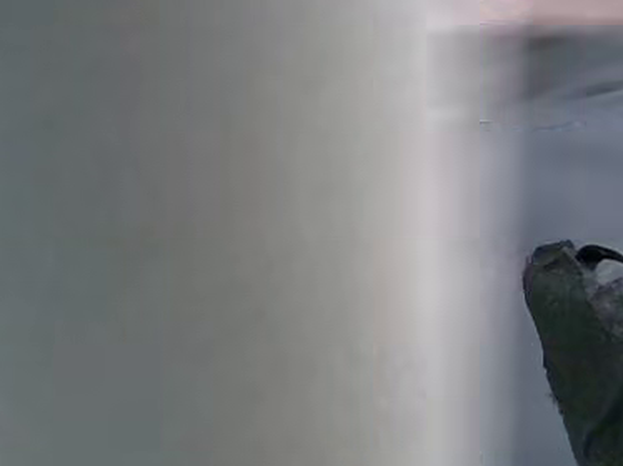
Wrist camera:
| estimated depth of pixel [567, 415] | 8.6 centimetres |
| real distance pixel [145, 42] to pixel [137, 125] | 1.0 centimetres |
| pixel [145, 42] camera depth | 5.9 centimetres |
